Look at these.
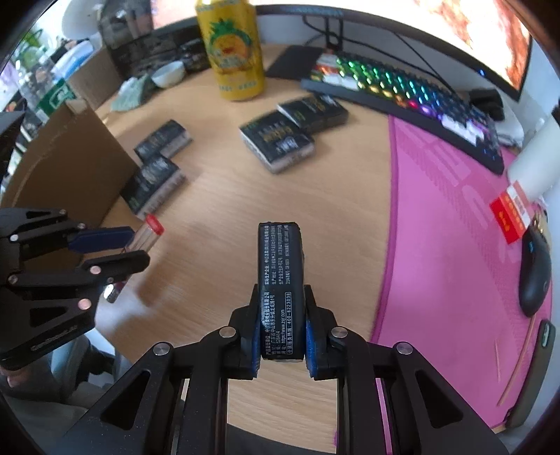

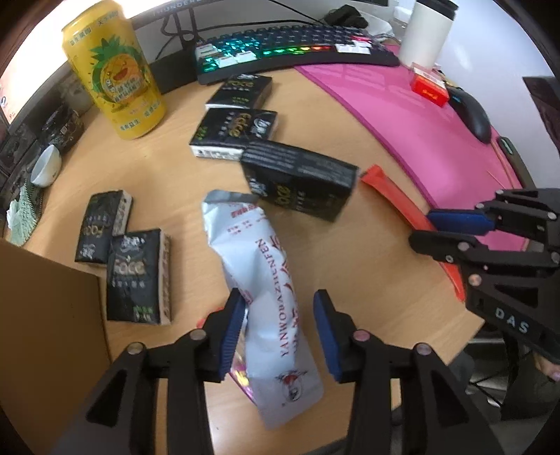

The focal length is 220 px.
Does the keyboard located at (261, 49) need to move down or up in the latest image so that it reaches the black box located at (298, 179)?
down
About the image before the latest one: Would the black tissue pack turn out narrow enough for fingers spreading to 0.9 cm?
No.
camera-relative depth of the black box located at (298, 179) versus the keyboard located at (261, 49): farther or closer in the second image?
closer
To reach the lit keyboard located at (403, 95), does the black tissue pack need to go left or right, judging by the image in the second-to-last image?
right
